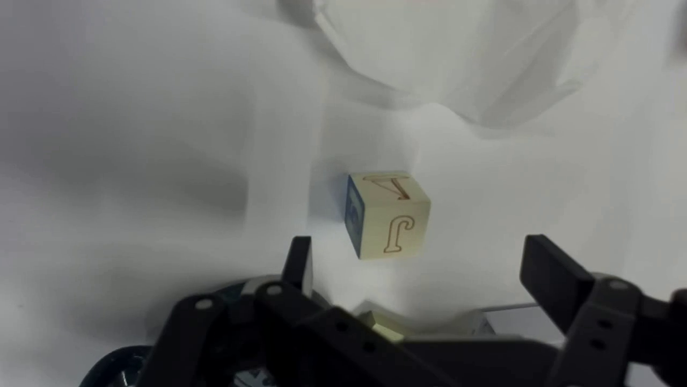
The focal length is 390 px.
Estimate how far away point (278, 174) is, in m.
0.181
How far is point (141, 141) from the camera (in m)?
0.158
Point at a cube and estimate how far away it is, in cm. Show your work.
Pixel: (387, 200)
Opposite edges: (386, 172), (389, 257)
Span in pixels = √((389 − 386)² + (257 − 172)²) = 85 px
True span ≈ 4.0 cm
Depth = focal length × true span ÷ span in pixels = 390 × 4.0 ÷ 85 = 18.4 cm
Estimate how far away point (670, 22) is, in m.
0.190
